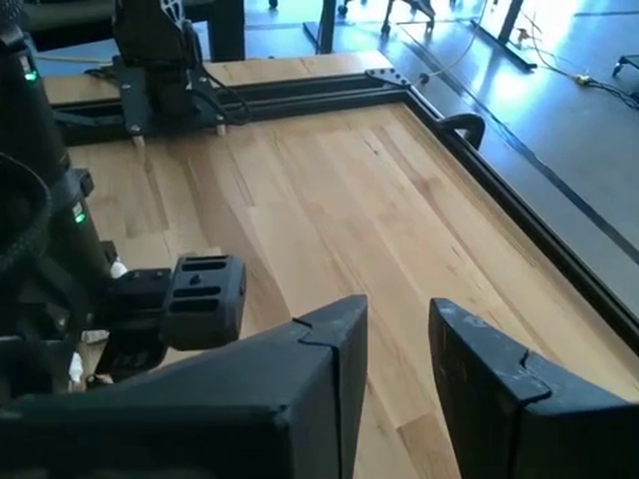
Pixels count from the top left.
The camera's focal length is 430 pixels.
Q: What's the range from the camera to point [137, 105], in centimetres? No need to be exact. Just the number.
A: 60
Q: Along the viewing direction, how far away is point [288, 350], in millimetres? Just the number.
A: 70
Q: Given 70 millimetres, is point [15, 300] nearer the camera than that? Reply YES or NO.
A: NO
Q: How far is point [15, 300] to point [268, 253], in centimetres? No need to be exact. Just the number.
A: 31
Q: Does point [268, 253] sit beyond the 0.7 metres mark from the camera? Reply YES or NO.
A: NO
